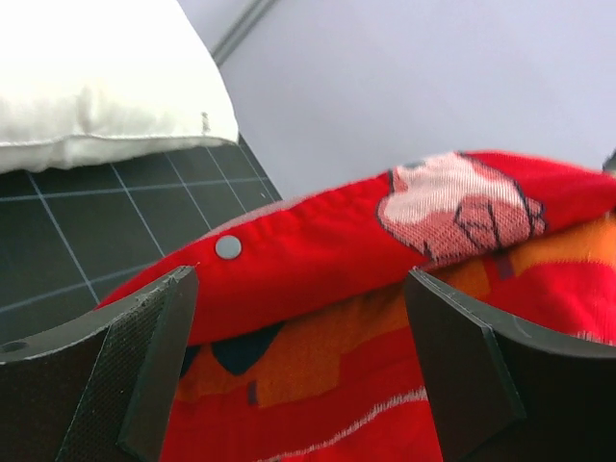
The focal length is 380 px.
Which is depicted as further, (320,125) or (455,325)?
(320,125)

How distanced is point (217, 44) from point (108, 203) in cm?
55.8

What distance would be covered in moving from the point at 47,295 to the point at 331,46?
66.8 cm

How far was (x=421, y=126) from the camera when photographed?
0.718 meters

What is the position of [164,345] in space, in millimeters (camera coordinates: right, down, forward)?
(-44, 34, 115)

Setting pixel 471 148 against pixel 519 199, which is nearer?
pixel 519 199

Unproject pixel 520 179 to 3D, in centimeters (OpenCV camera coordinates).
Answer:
(10.8, -2.7, 19.1)

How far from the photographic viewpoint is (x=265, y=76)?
83.8 cm

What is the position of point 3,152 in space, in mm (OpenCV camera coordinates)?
(-238, -63, 291)

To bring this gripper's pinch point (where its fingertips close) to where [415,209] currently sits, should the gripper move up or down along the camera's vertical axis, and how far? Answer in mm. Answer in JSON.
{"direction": "up", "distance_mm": 31}

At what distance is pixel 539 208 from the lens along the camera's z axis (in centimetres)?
17.6

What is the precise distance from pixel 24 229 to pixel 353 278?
0.351 meters

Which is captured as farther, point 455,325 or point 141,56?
point 141,56

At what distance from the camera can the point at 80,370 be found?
0.073m

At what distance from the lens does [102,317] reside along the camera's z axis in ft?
0.316

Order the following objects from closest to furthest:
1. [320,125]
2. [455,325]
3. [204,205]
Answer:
[455,325]
[204,205]
[320,125]

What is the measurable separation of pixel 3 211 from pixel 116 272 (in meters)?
0.119

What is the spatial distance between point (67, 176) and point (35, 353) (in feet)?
1.459

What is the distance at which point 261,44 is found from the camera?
2.715 ft

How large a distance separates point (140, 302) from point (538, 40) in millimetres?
743

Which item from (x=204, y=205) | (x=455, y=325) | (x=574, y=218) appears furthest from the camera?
(x=204, y=205)

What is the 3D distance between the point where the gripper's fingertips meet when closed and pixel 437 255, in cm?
7.2

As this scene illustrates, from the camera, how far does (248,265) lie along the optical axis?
200 millimetres

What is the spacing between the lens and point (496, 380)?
80mm

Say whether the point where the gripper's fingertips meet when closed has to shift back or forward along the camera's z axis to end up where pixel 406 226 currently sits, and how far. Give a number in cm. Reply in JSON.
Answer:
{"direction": "forward", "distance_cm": 4.1}

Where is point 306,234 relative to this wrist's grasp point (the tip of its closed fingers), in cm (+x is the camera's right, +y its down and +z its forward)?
(0.2, -1.8, 5.8)

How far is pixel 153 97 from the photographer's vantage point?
1.296 feet
